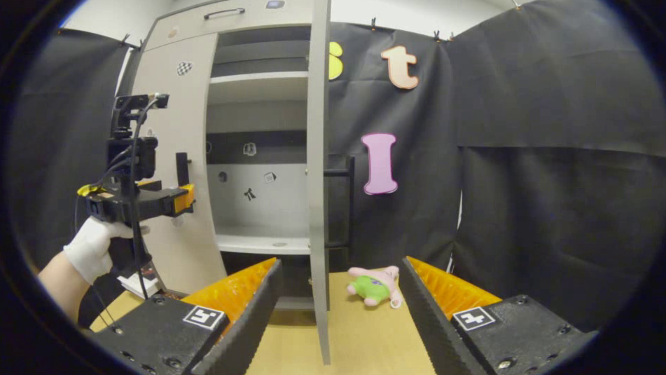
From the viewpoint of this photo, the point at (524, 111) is 596 mm away.
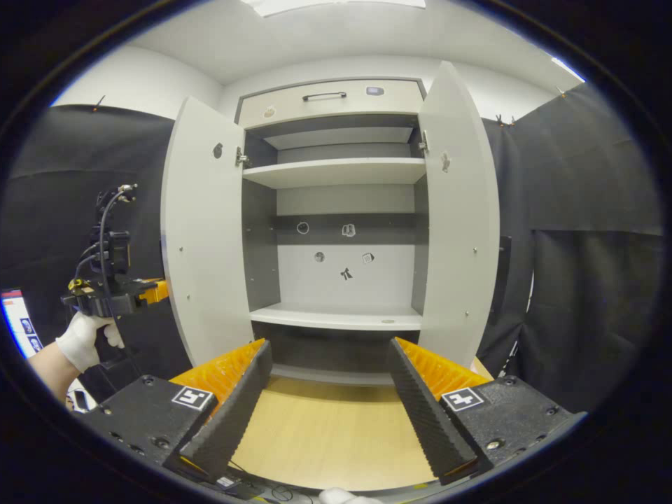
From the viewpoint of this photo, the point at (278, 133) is 577 mm away.
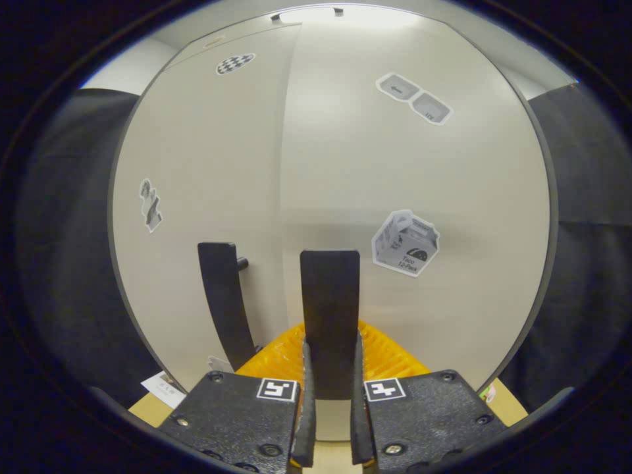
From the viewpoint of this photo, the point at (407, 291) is 143 mm away.
